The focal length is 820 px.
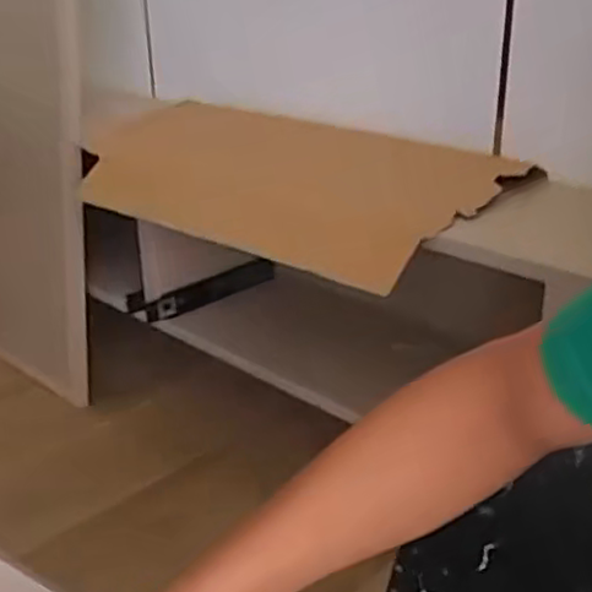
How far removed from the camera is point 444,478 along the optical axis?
1.541 feet

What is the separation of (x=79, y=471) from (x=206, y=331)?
302 mm

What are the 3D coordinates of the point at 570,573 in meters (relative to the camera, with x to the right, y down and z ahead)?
(0.207, 0.209, 0.603)

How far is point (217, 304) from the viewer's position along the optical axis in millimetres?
1401

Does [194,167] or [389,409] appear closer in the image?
[389,409]

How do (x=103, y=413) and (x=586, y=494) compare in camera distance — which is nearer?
(x=586, y=494)

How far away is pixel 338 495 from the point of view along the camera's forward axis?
0.469 m

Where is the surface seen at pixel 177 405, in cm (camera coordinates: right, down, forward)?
(-20.5, 18.9, 141.3)

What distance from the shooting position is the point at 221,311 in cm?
138.9

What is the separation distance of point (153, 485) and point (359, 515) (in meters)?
0.931

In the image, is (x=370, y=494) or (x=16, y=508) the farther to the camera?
(x=16, y=508)

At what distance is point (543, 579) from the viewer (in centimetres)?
61.1

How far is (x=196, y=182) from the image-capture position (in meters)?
1.176

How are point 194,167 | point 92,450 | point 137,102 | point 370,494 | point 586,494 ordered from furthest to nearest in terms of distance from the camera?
1. point 137,102
2. point 92,450
3. point 194,167
4. point 586,494
5. point 370,494

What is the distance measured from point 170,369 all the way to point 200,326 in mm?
376

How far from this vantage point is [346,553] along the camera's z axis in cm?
48.5

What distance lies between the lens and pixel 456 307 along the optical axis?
1.355m

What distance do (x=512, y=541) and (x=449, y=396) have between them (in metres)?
0.223

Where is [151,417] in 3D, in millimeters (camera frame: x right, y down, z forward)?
(-246, 207, 1395)

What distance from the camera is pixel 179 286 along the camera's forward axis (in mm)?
1401

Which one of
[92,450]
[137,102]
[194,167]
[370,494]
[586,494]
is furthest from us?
[137,102]

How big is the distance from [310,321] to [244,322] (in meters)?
0.114

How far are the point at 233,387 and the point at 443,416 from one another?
989 mm
